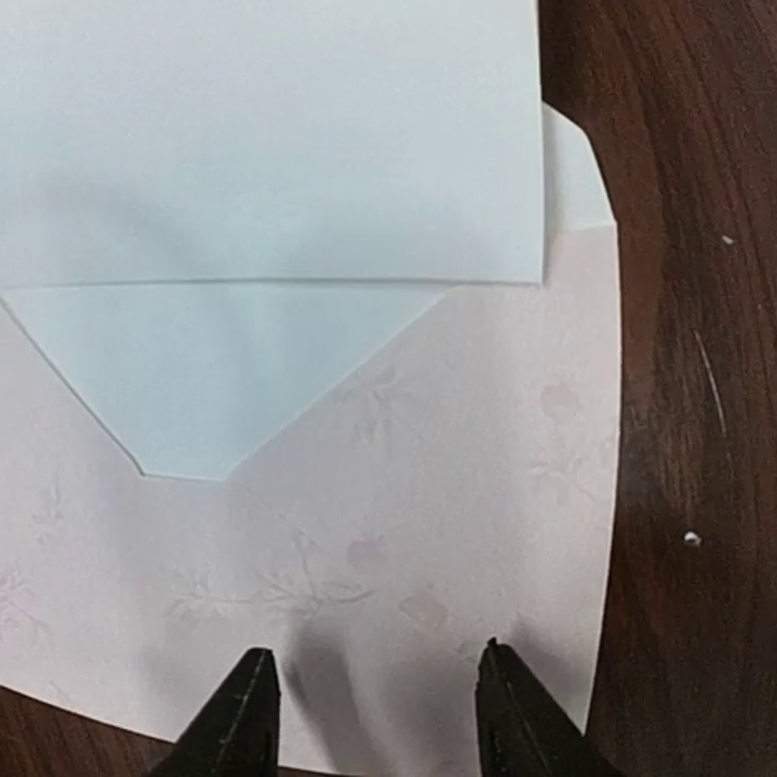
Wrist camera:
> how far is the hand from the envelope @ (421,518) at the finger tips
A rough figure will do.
About 3 centimeters
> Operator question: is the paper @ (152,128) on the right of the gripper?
No
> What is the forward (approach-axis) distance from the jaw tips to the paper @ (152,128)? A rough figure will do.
About 6 centimeters
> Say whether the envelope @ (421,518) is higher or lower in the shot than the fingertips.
Higher
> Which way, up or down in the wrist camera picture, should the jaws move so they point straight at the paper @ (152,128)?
Up
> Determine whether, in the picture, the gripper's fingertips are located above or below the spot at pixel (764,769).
Above
